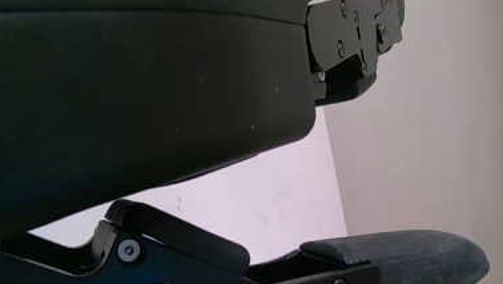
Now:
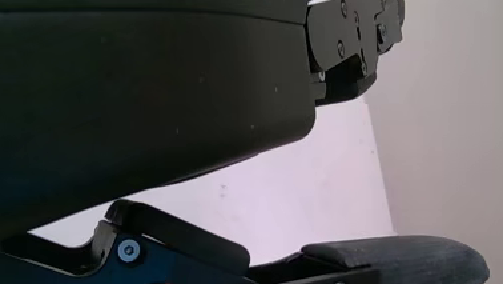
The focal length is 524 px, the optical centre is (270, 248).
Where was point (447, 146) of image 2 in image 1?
[401, 158]
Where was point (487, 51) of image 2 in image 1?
[439, 69]
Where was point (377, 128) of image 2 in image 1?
[334, 139]
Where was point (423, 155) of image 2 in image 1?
[378, 166]
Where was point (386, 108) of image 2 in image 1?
[343, 120]
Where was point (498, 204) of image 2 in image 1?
[448, 215]
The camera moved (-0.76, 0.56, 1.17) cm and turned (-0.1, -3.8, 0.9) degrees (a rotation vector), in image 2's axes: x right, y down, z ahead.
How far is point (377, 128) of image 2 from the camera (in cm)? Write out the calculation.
Match in image 1: (334, 139)
Lens distortion: small
Corrected for the turn = (334, 139) rotated by (0.1, 3.8, -0.9) degrees = (368, 136)
Shift in x = 368 - 377 = -9 px, too small to triangulate
Depth ~ 57.4 cm
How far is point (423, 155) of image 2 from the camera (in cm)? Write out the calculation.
Match in image 1: (378, 166)
Lens distortion: small
Corrected for the turn = (378, 166) rotated by (0.1, 3.8, -0.9) degrees = (413, 162)
Shift in x = 413 - 423 = -10 px
Pixels from centre = 413 - 270 = 143 px
Depth = (focal length * move right - pixels from centre * move ahead) / shift = (524 * (-0.76) - 143 * 1.17) / (-10) = (-398.24 - 167.31) / (-10) = -565.55 / (-10) = 56.6 cm
